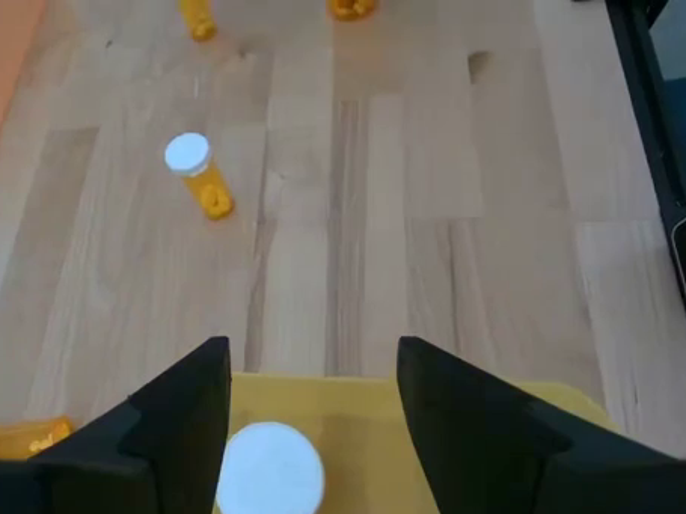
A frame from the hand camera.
<question>Move the jaws to point at the white-capped bottle at column 269, row 481: how far each way? Roughly is fine.</question>
<answer>left: 1 cm, down: 9 cm</answer>
